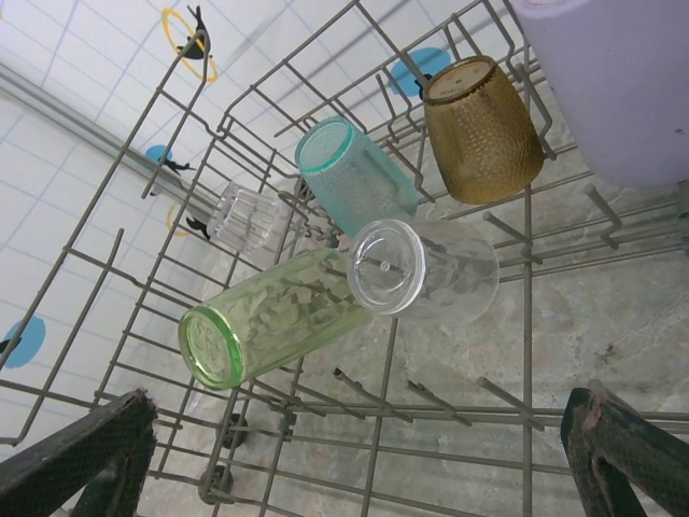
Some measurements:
the amber cup at <479, 129> lateral side ... right
Euclidean distance to the lavender cup at <614, 75> from fingertips ... 204 mm
tool tip to the teal cup at <350, 172> along axis ... 256 mm
up/down move to align with the amber cup at <479, 129> (tool frame) ... up: 28 mm
sideways alignment to the teal cup at <350, 172> ... left: 4 mm
measured fingertip distance to the light green cup at <269, 323> ... 207 mm
